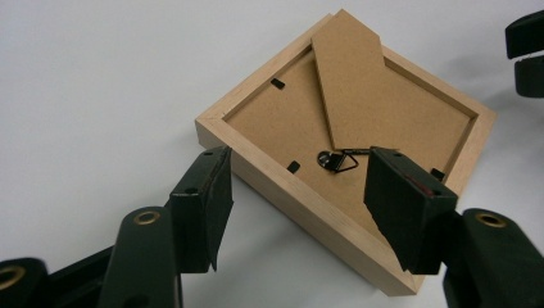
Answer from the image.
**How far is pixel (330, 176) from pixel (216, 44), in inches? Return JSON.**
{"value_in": 5.2}

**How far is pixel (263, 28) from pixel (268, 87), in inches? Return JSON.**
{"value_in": 3.5}

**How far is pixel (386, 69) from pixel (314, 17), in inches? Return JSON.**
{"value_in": 3.8}

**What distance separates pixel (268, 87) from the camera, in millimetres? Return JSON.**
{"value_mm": 152}

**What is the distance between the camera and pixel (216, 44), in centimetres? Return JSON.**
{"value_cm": 20.0}

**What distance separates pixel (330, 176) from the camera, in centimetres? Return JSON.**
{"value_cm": 13.1}

